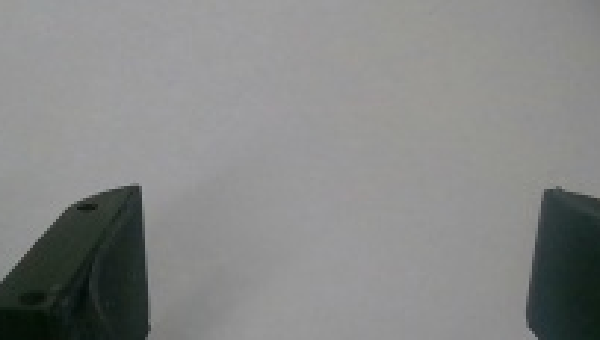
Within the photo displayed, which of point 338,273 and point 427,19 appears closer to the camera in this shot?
point 338,273

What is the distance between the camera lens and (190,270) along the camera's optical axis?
0.502 ft

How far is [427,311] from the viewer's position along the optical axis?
177mm

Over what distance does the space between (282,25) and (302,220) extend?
2.73 inches

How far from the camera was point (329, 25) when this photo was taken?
0.219 metres

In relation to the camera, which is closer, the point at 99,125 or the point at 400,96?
the point at 99,125

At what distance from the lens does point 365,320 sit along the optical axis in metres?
0.167

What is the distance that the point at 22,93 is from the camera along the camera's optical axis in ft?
0.516

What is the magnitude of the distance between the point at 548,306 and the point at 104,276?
0.072 m

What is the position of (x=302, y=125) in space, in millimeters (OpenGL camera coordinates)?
(1, 13, -192)

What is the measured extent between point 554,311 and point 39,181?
113 mm

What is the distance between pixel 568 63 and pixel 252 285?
7.15 inches

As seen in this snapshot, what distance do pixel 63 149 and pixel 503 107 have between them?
157 millimetres

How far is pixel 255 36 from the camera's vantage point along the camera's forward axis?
20.1 centimetres

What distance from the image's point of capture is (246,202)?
170 mm

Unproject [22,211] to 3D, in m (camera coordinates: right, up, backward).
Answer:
(-0.063, -0.009, -0.142)

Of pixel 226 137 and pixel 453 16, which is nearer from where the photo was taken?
pixel 226 137

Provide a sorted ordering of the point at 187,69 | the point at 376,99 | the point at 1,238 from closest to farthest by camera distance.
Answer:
the point at 1,238 → the point at 187,69 → the point at 376,99

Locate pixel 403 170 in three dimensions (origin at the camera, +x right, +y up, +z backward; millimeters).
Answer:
(32, 0, -201)

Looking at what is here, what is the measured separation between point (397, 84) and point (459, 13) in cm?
5.6

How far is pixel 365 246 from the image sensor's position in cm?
17.9

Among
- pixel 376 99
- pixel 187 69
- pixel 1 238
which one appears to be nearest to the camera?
pixel 1 238

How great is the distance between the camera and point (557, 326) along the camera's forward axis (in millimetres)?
102
